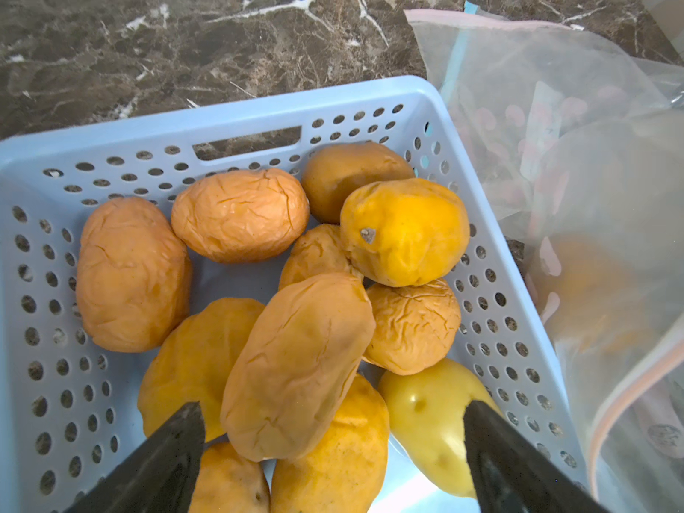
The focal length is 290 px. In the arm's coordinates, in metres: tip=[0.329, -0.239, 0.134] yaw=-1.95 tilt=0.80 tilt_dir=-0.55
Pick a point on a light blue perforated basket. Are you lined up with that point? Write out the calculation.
Light blue perforated basket: at (62, 387)
Going straight down, the gripper lands at: (324, 405)
Error right in the image ≈ -0.120 m
Error up in the image ≈ 0.005 m
Image right, in the arm's axes = (cos(yaw), sin(yaw)) = (cos(-1.95), sin(-1.95)) = (-0.370, -0.929)
Image up, in the arm's axes = (-sin(yaw), cos(yaw)) = (0.929, -0.370)
Move = error right · image right + error up · image up = -0.120 · (-0.370, -0.929) + 0.005 · (0.929, -0.370) = (0.049, 0.110) m
New position = tip + move = (0.329, -0.239) + (0.049, 0.110) = (0.378, -0.129) m
Length of the move = √(0.049² + 0.110²) = 0.120 m
Lined up (within 0.02 m)? 0.120 ≥ 0.02, so no
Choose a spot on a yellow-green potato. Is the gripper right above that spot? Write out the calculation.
Yellow-green potato: at (427, 398)
Going straight down, the gripper lands at: (324, 405)
Error right in the image ≈ 0.072 m
Error up in the image ≈ -0.006 m, ignoring height (the point only appears above the landing spot because of the viewpoint)
Image right, in the arm's axes = (cos(yaw), sin(yaw)) = (cos(-1.95), sin(-1.95)) = (-0.370, -0.929)
Image up, in the arm's axes = (-sin(yaw), cos(yaw)) = (0.929, -0.370)
Move = error right · image right + error up · image up = 0.072 · (-0.370, -0.929) + (-0.006) · (0.929, -0.370) = (-0.032, -0.065) m
New position = tip + move = (0.329, -0.239) + (-0.032, -0.065) = (0.297, -0.304) m
Length of the move = √((-0.032)² + (-0.065)²) = 0.072 m
Lined up (within 0.02 m)? 0.072 ≥ 0.02, so no
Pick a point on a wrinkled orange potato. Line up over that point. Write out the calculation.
Wrinkled orange potato: at (133, 262)
Going straight down, the gripper lands at: (324, 405)
Error right in the image ≈ -0.101 m
Error up in the image ≈ 0.064 m
Image right, in the arm's axes = (cos(yaw), sin(yaw)) = (cos(-1.95), sin(-1.95)) = (-0.370, -0.929)
Image up, in the arm's axes = (-sin(yaw), cos(yaw)) = (0.929, -0.370)
Move = error right · image right + error up · image up = -0.101 · (-0.370, -0.929) + 0.064 · (0.929, -0.370) = (0.097, 0.070) m
New position = tip + move = (0.329, -0.239) + (0.097, 0.070) = (0.426, -0.169) m
Length of the move = √(0.097² + 0.070²) = 0.120 m
Lined up already (within 0.02 m)? 0.120 ≥ 0.02, so no
